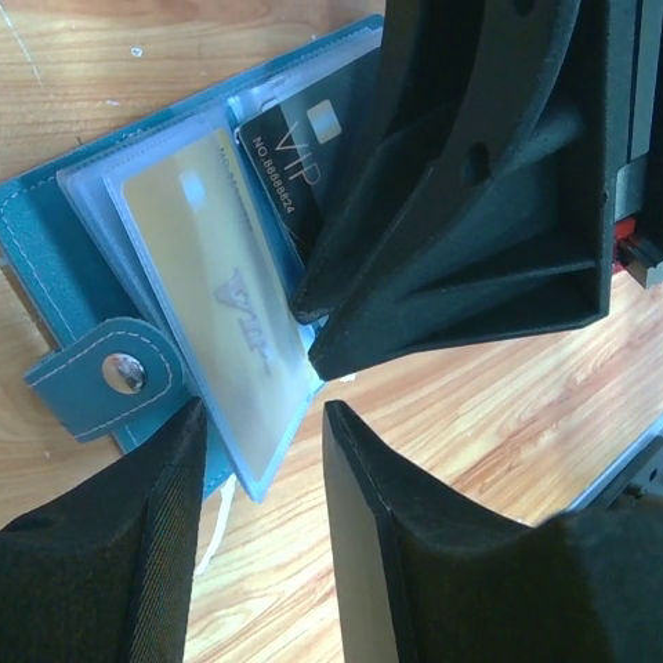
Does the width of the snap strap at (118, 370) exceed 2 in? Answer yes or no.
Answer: no
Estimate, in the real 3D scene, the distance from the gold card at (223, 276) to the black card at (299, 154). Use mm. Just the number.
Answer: 51
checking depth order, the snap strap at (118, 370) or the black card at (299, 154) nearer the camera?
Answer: snap strap
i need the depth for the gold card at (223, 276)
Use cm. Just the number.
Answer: 15.9
